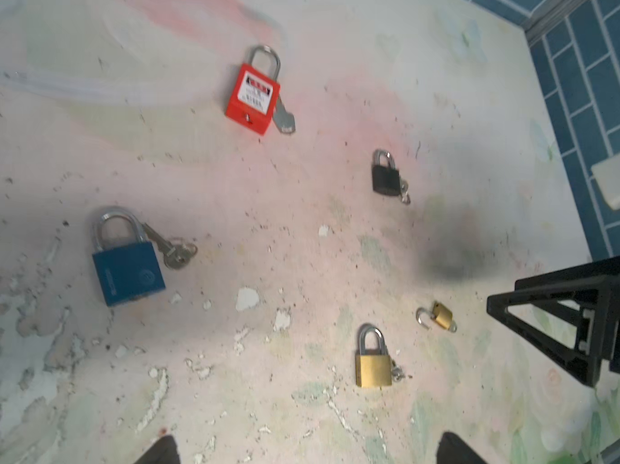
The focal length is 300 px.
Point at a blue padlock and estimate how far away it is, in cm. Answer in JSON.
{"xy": [127, 267], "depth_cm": 21.0}
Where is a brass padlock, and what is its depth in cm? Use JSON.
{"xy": [372, 359], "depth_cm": 28.4}
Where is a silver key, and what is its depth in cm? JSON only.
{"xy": [179, 252], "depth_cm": 24.0}
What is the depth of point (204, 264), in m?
0.25
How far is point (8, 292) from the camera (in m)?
0.19
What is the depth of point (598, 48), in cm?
56.6
